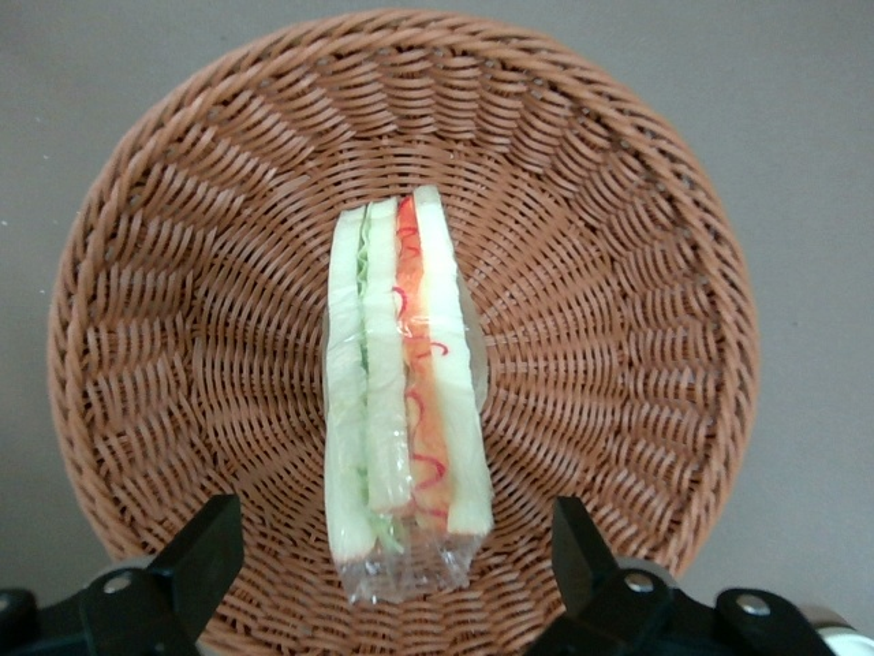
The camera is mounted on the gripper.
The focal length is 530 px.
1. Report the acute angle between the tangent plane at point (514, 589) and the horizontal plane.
56 deg
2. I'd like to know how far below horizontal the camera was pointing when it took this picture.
83 deg
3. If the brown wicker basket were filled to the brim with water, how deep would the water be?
4.8 centimeters
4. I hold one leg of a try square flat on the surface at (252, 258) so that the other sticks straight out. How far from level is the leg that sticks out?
88 deg
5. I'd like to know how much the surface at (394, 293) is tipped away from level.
43 deg
